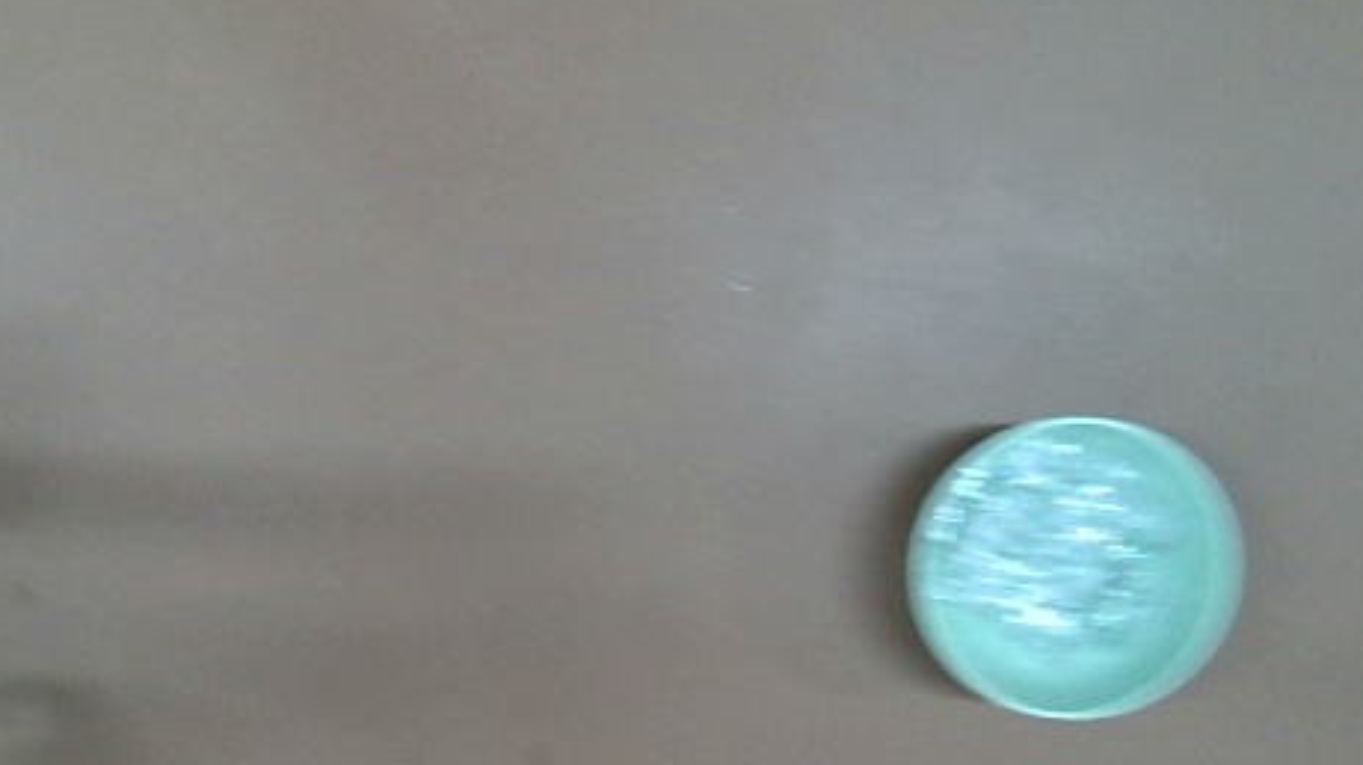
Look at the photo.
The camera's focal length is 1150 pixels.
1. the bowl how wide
5.6 in
